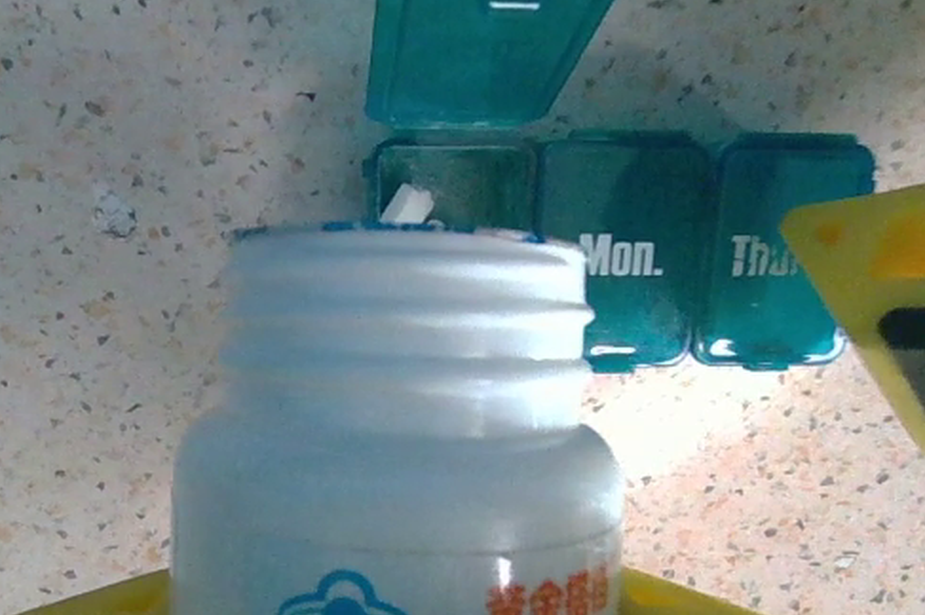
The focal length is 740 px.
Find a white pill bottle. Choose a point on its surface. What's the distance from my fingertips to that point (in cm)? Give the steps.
Where the fingertips would meet: at (380, 604), depth ≈ 9.3 cm
White pill bottle: at (397, 500), depth ≈ 5.2 cm
Forward = object depth − fingertip depth = 5.2 − 9.3 = -4.1 cm
Right of the fingertips ≈ 0.1 cm
Down from the fingertips ≈ -2.2 cm
Distance = √(forward² + right² + down²) = √((-4.1)² + 0.1² + (-2.2)²) = 4.7 cm
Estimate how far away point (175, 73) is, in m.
0.135
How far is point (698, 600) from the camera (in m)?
0.078
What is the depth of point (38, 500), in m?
0.153
